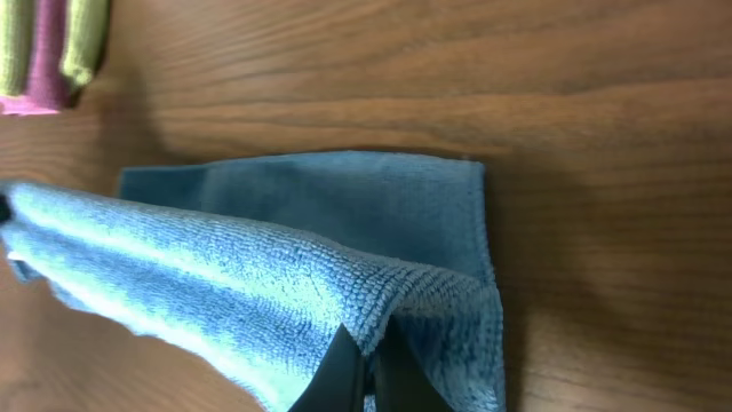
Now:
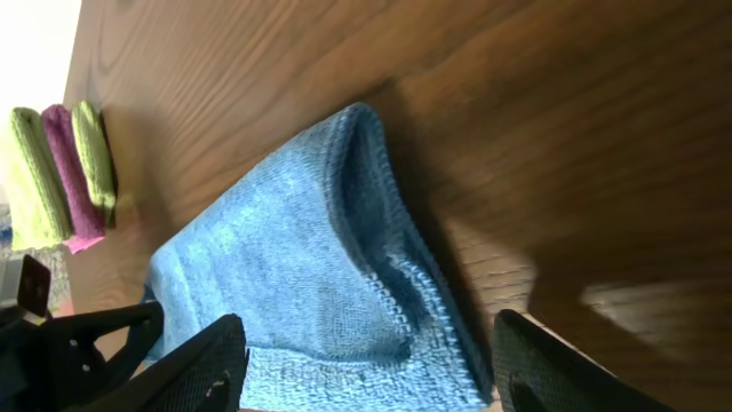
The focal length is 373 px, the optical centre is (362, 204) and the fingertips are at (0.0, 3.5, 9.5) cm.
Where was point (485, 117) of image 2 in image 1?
[601, 152]
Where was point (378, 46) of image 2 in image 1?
[513, 56]
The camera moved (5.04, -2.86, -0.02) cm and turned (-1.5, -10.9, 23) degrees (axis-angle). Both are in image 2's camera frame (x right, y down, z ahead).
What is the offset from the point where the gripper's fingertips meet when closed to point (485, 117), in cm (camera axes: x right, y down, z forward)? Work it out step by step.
Same point in image 1: (601, 152)
Lens distortion: small
With the camera's turn undone = (601, 152) rotated by (1.5, 10.9, -23) degrees = (666, 14)
Shift in x = 666 - 485 = 181 px
Pixels from centre = 666 - 362 = 304 px
Depth = (focal length * move right - pixels from centre * move ahead) / shift = (373 * 5.04 - 304 * (-0.02)) / 181 = (1879.92 - (-6.08)) / 181 = 1886 / 181 = 10.4 cm
Right of the camera = (x - centre x) * depth / focal length = (485 - 362) * 10.4 / 373 = 3.4 cm
Down from the camera = (y - centre y) * depth / focal length = (117 - 204) * 10.4 / 373 = -2.4 cm
Offset = (right, down, depth) - fingertips = (3.4, -2.4, 10.4) - (0.0, 3.5, 9.5) = (3.4, -5.9, 0.9) cm
Would the fingertips close on that exact spot? no
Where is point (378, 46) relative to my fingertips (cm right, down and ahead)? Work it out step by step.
Same point in image 1: (513, 56)
Lens distortion: small
With the camera's turn undone = (513, 56) rotated by (1.5, 10.9, -23) degrees = (522, -35)
Shift in x = 522 - 378 = 144 px
Pixels from centre = 522 - 362 = 160 px
Depth = (focal length * move right - pixels from centre * move ahead) / shift = (373 * 5.04 - 160 * (-0.02)) / 144 = (1879.92 - (-3.2)) / 144 = 1883.12 / 144 = 13.1 cm
Right of the camera = (x - centre x) * depth / focal length = (378 - 362) * 13.1 / 373 = 0.6 cm
Down from the camera = (y - centre y) * depth / focal length = (46 - 204) * 13.1 / 373 = -5.5 cm
Offset = (right, down, depth) - fingertips = (0.6, -5.5, 13.1) - (0.0, 3.5, 9.5) = (0.6, -9.0, 3.6) cm
Would the fingertips close on that exact spot? no
